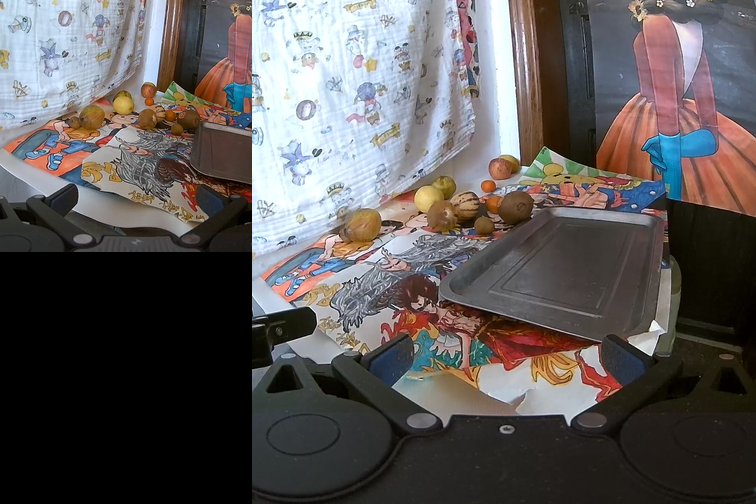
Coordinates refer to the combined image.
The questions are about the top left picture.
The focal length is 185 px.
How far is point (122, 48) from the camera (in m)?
0.559
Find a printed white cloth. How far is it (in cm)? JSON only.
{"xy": [23, 43], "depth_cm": 23.3}
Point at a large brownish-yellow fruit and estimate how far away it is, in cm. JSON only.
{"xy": [91, 116], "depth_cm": 36.7}
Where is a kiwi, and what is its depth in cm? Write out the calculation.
Pixel: (188, 118)
Opposite edges: (176, 120), (200, 120)
Size in pixels = 200 − 176 = 24 px
Actual size ≈ 6.3 cm
Depth = focal length × actual size ÷ size in pixels = 185 × 6.3 ÷ 24 = 48.6 cm
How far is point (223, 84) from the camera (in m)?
0.928
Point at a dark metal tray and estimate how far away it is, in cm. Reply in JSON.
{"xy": [232, 152], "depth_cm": 37.4}
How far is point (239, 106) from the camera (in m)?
0.937
